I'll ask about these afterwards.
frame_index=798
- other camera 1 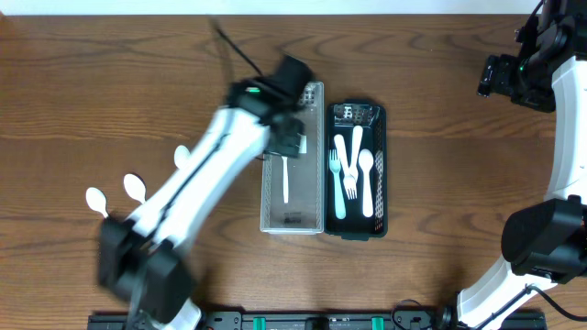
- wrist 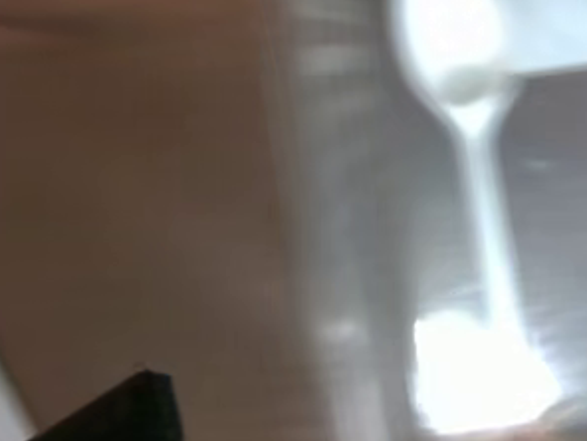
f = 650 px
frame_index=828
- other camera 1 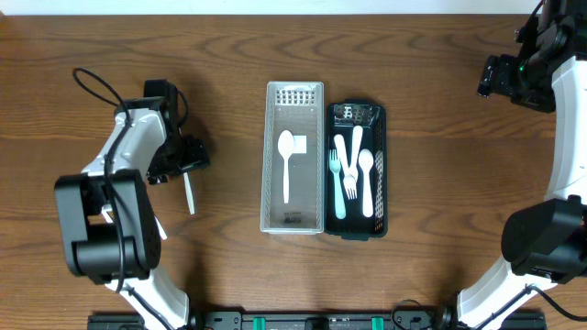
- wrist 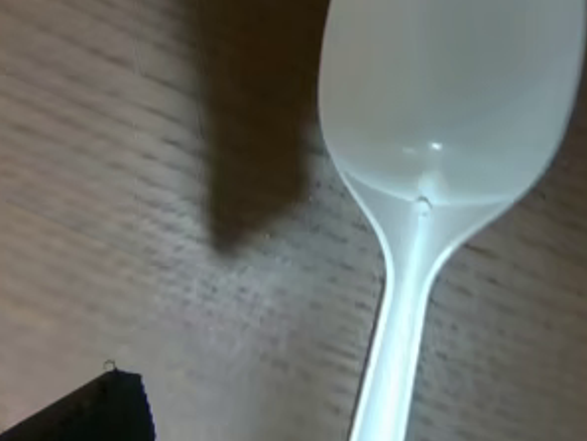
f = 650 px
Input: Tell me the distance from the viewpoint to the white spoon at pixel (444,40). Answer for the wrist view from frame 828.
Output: ~8.8cm
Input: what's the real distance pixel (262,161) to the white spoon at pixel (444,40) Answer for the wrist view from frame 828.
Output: ~3.7cm
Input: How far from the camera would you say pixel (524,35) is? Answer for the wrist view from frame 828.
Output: ~8.6cm
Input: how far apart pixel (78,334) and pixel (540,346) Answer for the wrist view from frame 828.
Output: ~9.0cm
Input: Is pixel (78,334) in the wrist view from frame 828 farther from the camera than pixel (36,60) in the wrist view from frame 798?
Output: no
